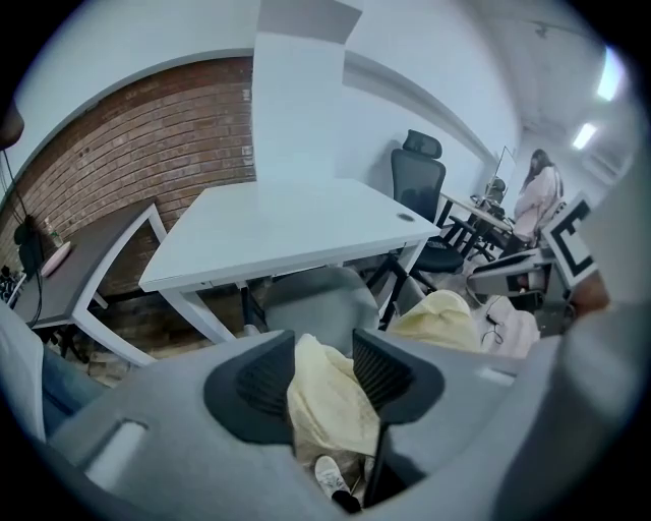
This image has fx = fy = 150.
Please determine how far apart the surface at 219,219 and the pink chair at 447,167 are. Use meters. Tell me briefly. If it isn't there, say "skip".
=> skip
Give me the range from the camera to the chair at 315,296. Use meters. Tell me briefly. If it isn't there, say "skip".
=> The chair at 315,296 appears at a camera distance of 0.591 meters.
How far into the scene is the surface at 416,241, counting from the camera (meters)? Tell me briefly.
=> In camera coordinates, the surface at 416,241 has a depth of 0.476 meters.
